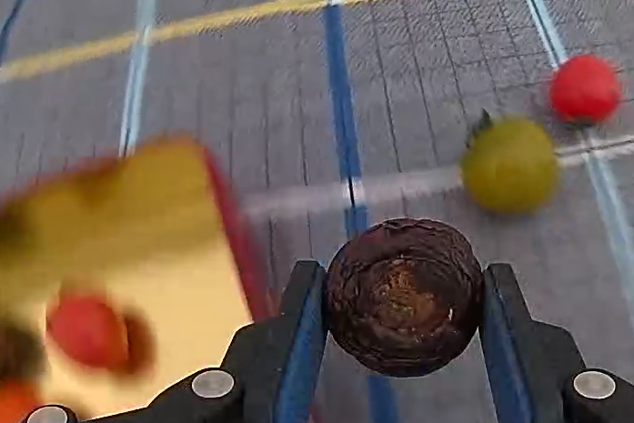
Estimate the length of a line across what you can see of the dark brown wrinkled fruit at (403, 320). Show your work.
Actual size ≈ 3.4 cm
Edges: (402, 378), (406, 219)
Size in pixels = √((406 − 402)² + (378 − 219)²) = 159 px
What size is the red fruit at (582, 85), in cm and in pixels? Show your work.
Actual size ≈ 3.1 cm
Edges: (577, 54), (590, 126)
Size in pixels = √((590 − 577)² + (126 − 54)²) = 73 px
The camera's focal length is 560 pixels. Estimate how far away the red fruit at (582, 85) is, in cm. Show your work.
Distance from the camera = focal length × actual size ÷ size in pixels = 560 × 3.1 ÷ 73 = 23.8 cm
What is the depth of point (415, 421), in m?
0.18
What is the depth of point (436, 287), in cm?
10.9
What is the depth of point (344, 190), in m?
0.23
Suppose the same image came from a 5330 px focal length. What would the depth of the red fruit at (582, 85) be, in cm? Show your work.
Distance from the camera = focal length × actual size ÷ size in pixels = 5330 × 3.1 ÷ 73 = 226.3 cm
